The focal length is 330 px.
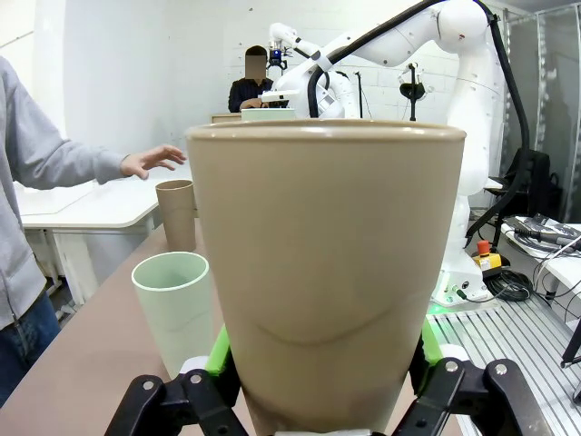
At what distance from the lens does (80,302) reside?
1976 mm

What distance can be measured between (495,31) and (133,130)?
252.3 cm

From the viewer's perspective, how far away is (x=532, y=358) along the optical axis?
1.768 feet

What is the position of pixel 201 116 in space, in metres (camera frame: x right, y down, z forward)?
(-0.939, -1.139, 3.260)

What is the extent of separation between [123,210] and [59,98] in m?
1.078

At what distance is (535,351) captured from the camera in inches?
21.91

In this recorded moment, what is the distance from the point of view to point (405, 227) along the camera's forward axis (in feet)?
0.232

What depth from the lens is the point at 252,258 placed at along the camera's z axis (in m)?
0.077

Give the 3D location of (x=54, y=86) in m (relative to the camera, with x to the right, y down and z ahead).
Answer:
(-1.383, -0.809, 1.452)

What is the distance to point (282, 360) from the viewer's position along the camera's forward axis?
0.289ft

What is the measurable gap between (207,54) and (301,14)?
1.062 metres

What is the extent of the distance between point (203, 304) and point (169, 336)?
5.5 cm

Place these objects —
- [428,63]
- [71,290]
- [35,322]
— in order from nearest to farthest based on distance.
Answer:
1. [35,322]
2. [71,290]
3. [428,63]

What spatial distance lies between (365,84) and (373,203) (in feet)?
11.054

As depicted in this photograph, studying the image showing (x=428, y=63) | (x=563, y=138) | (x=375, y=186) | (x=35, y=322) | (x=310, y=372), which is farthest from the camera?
(x=428, y=63)

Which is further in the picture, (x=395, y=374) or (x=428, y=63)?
(x=428, y=63)

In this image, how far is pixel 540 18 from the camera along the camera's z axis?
212.9cm

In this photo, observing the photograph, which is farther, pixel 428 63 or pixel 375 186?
pixel 428 63

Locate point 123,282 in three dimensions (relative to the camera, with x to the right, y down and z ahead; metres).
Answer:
(-0.346, 0.118, 0.616)

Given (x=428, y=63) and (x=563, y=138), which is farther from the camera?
(x=428, y=63)

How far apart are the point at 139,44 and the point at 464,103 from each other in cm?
267.6

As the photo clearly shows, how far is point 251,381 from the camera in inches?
3.95

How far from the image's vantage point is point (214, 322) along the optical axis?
510 millimetres
